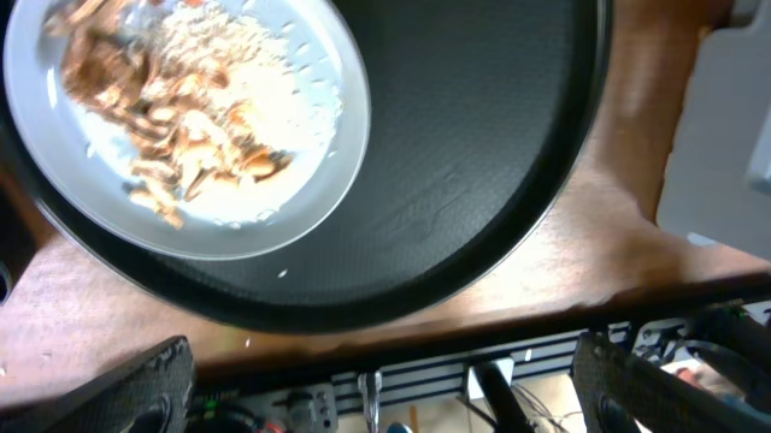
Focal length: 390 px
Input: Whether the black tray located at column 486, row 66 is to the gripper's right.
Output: yes
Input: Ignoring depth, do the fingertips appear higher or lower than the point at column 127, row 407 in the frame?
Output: The fingertips are higher in the frame.
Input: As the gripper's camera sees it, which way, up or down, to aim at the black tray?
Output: In the camera picture, the jaws need to travel toward the black tray by going up.
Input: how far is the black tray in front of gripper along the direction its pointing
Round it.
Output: Only counting the approach direction, the black tray is forward of the fingertip plane by 21 cm.
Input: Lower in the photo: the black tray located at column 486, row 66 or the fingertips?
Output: In the photo, the fingertips appear lower than the black tray located at column 486, row 66.
